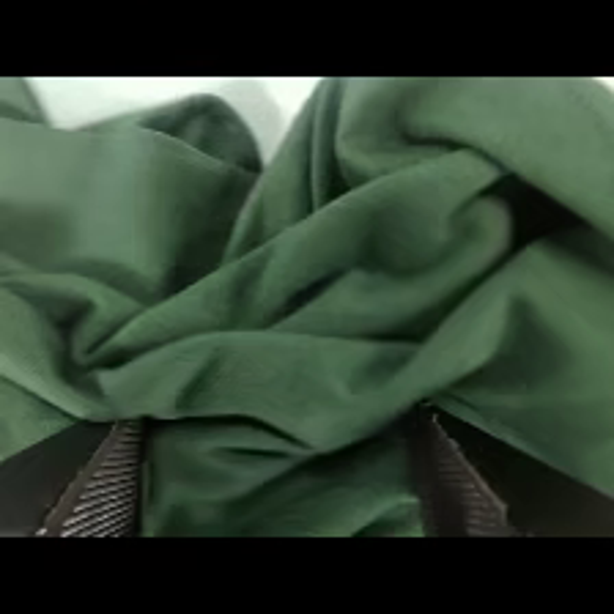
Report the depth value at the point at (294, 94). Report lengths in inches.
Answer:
7.3 inches
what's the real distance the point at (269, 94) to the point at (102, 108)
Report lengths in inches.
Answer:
2.0 inches
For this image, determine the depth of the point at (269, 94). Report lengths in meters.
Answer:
0.186 meters
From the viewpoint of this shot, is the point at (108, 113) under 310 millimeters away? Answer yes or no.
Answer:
yes
